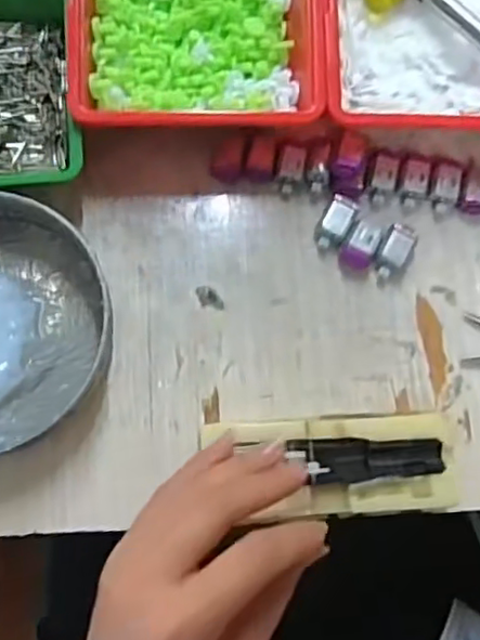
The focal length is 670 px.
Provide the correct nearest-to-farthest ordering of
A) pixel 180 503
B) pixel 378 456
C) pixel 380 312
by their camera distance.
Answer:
pixel 180 503, pixel 378 456, pixel 380 312

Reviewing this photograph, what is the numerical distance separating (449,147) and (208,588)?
311mm

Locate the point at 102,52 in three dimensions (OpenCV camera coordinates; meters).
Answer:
(-0.080, -0.157, 0.380)

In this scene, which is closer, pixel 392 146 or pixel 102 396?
pixel 102 396

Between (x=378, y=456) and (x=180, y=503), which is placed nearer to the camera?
(x=180, y=503)

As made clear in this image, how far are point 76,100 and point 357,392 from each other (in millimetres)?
230

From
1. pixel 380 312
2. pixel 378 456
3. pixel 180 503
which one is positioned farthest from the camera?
pixel 380 312

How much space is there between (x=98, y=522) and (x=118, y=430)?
0.162ft

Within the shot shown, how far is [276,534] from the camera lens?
0.271 meters

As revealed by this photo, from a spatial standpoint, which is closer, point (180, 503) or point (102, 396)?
point (180, 503)

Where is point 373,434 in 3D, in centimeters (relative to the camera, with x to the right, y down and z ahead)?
(7.1, 6.0, 36.9)

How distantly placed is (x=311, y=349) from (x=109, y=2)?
236mm

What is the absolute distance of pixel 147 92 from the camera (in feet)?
1.243

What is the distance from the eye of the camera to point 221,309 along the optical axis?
400 mm

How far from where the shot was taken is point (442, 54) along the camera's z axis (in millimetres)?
416

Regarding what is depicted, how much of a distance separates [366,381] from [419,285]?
69 mm

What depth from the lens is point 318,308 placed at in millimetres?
404

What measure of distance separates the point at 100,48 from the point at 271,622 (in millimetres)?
311

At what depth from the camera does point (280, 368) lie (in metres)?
0.395

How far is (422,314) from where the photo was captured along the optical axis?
1.347 feet

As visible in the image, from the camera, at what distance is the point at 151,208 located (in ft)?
1.343

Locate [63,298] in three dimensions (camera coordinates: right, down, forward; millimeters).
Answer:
(-104, -14, 395)

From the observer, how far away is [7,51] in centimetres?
39.1
